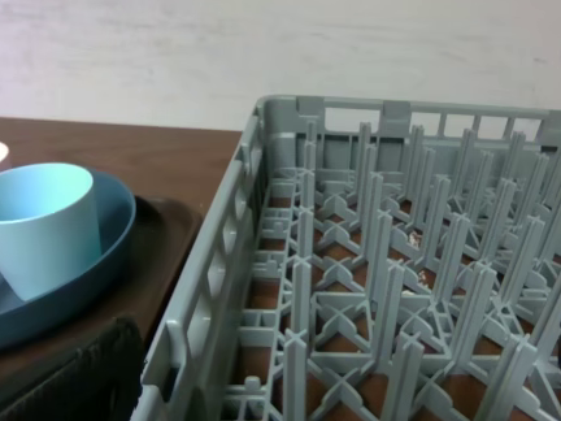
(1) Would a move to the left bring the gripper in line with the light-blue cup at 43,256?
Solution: Yes
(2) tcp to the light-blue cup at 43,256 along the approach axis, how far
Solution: 0.160 m
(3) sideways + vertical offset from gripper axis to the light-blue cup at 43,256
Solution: 0.197 m left, then 0.079 m down
